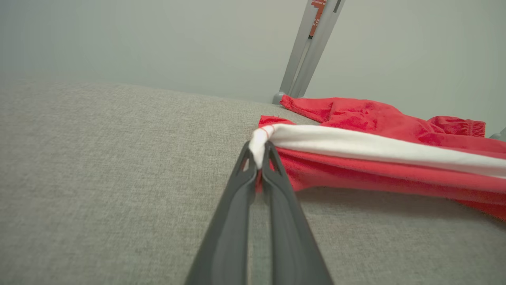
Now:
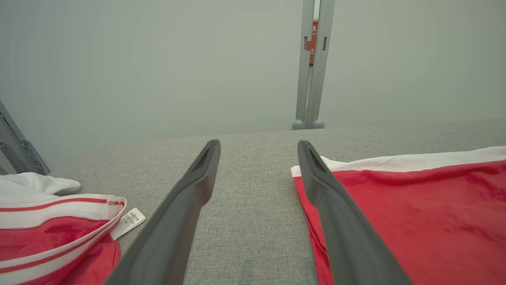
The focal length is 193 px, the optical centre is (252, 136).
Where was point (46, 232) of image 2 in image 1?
out of view
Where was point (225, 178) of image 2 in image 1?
[171, 175]
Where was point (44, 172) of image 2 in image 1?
out of view
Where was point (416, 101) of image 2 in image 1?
[403, 102]
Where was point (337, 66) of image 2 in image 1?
[341, 42]
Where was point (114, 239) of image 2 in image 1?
out of view
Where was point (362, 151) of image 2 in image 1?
hidden
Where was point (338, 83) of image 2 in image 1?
[336, 63]
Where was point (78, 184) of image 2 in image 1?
out of view
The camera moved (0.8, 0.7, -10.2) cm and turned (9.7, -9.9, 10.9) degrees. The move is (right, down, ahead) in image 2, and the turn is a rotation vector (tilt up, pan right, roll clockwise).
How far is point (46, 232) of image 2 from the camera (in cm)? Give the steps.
Same point in image 1: out of view, so can't triangulate
Depth by eye ≈ 14.3 cm
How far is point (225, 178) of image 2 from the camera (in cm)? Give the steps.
Same point in image 1: (171, 175)
Lens distortion: small
Without the rotation = (171, 175) rotated by (-9.7, 9.9, -10.9) degrees = (216, 219)
Parallax in y = 219 − 178 = 41 px
Pixels from centre = 219 − 136 = 83 px
Depth = (focal length × move down − pixels from centre × move ahead) / parallax = (193 × 0.7 − 83 × (-10.2)) / 41 = (135.1 − (-846.6)) / 41 = 981.7 / 41 = 23.9 cm
